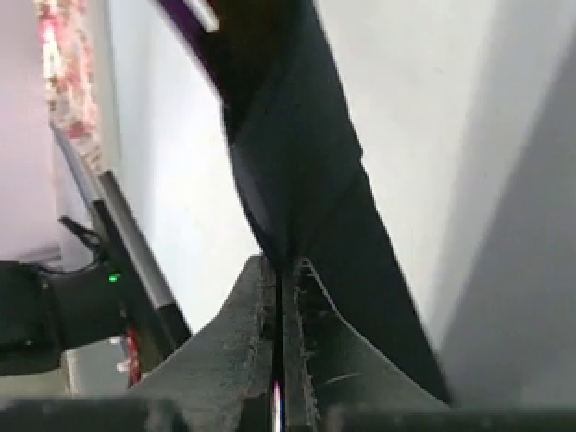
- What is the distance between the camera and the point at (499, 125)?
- 19.8 centimetres
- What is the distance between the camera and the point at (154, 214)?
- 53.9 centimetres
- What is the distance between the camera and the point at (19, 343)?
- 56.3 centimetres
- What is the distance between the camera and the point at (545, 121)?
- 18.3 centimetres
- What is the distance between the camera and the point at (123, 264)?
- 61.1 centimetres
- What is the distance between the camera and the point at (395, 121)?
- 24.1 centimetres
